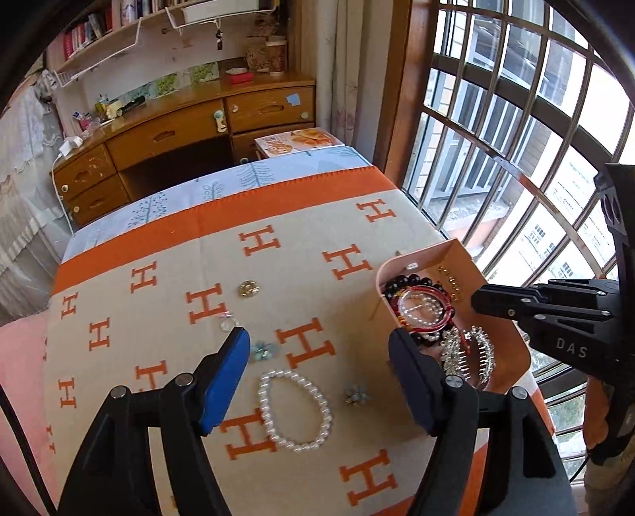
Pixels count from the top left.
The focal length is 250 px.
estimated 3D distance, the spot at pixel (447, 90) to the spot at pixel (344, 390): 36.4 in.
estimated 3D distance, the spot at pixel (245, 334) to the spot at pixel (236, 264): 7.6 in.
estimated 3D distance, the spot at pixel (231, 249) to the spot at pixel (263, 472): 10.2 in.
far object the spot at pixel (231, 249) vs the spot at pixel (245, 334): The spot at pixel (231, 249).
